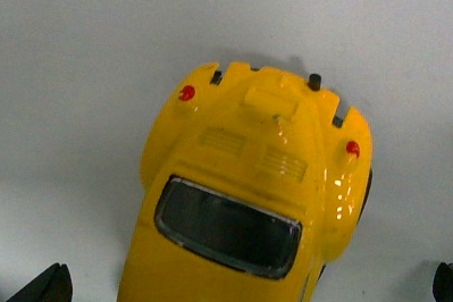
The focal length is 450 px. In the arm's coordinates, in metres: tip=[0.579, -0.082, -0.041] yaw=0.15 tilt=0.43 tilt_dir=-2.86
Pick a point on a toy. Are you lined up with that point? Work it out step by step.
Toy: pixel (241, 243)
Spot straight below the gripper: (244, 266)
Offset right in the image ≈ 0.004 m
Offset up in the image ≈ 0.022 m
Image right, in the arm's axes = (cos(yaw), sin(yaw)) = (cos(0.15), sin(0.15)) = (0.989, 0.149)
Image up, in the arm's axes = (-sin(yaw), cos(yaw)) = (-0.149, 0.989)
Move = offset right · image right + offset up · image up = 0.004 · (0.989, 0.149) + 0.022 · (-0.149, 0.989) = (0.001, 0.022) m
Target = tip + move = (0.579, -0.082) + (0.001, 0.022) = (0.580, -0.060) m
Distance to move = √(0.001² + 0.022²) = 0.022 m
Lined up (within 0.02 m)? 0.022 ≥ 0.02, so no
